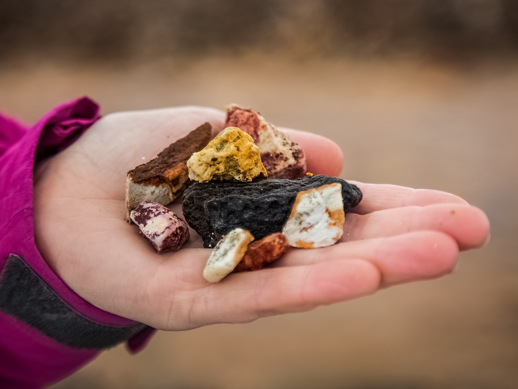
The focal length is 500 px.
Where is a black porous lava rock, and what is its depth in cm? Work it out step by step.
Pixel: (251, 205)
Edge pixels: (184, 215), (359, 189)
Span in pixels = √((359 - 184)² + (215 - 189)²) = 177 px
True span ≈ 6.4 cm
Distance from the camera = focal length · true span / span in pixels = 500 · 6.4 / 177 = 18.1 cm
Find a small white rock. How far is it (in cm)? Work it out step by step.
Pixel: (316, 218)
Edge pixels: (295, 246), (341, 184)
Span in pixels = √((341 - 295)² + (246 - 184)²) = 77 px
True span ≈ 2.7 cm
Distance from the camera = focal length · true span / span in pixels = 500 · 2.7 / 77 = 17.5 cm
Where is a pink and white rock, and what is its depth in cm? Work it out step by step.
Pixel: (269, 143)
Edge pixels: (230, 105), (303, 174)
Span in pixels = √((303 - 230)² + (174 - 105)²) = 100 px
True span ≈ 4.3 cm
Distance from the camera = focal length · true span / span in pixels = 500 · 4.3 / 100 = 21.5 cm
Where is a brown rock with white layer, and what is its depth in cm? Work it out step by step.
Pixel: (165, 170)
Edge pixels: (127, 207), (210, 128)
Span in pixels = √((210 - 127)² + (207 - 128)²) = 115 px
True span ≈ 4.8 cm
Distance from the camera = focal length · true span / span in pixels = 500 · 4.8 / 115 = 20.9 cm
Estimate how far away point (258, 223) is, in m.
0.18
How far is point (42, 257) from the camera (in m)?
0.19
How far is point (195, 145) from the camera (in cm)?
22.2
